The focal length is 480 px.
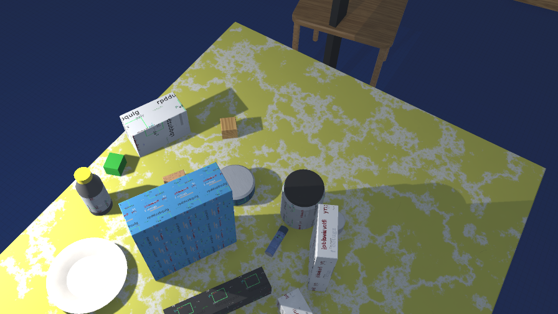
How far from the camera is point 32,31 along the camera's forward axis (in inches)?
101.27

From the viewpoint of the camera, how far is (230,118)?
1099mm

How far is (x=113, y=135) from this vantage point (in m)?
2.229

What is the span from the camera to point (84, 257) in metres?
0.941

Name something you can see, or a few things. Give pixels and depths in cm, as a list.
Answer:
- plate (86,275): 92.2 cm
- bottle (93,192): 92.1 cm
- block (228,128): 108.4 cm
- box (156,124): 102.4 cm

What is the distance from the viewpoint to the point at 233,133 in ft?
3.600

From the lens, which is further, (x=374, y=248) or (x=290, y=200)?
(x=374, y=248)

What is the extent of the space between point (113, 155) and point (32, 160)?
1.321 meters

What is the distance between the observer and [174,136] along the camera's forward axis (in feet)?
3.573

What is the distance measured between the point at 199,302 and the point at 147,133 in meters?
0.374

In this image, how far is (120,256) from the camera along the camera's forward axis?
93.3cm

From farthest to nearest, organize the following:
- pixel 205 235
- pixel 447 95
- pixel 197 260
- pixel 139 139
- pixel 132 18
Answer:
pixel 132 18 > pixel 447 95 > pixel 139 139 > pixel 197 260 > pixel 205 235

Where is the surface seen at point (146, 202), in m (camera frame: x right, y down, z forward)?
(-0.214, 0.074, 0.779)

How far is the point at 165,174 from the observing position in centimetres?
105.3

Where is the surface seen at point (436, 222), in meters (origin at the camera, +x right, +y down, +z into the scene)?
(0.329, 0.138, 1.015)

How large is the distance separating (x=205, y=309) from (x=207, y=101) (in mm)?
509

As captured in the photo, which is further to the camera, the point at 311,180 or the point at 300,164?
the point at 300,164

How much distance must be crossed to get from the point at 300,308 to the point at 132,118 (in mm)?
523
